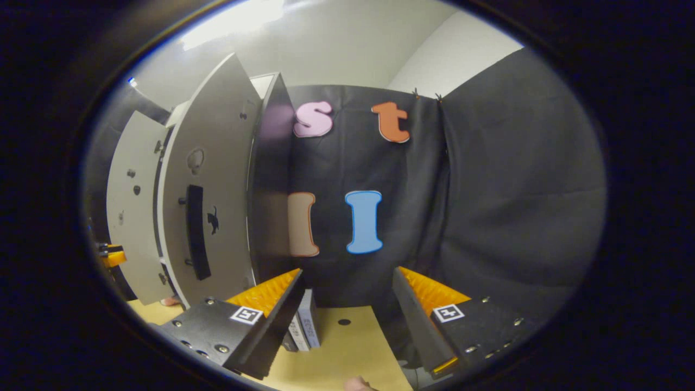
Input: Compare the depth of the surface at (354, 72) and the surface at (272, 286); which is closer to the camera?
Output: The surface at (272, 286)
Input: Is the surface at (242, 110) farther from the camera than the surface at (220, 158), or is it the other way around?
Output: The surface at (242, 110)
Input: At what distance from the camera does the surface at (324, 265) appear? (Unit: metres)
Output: 0.749 m
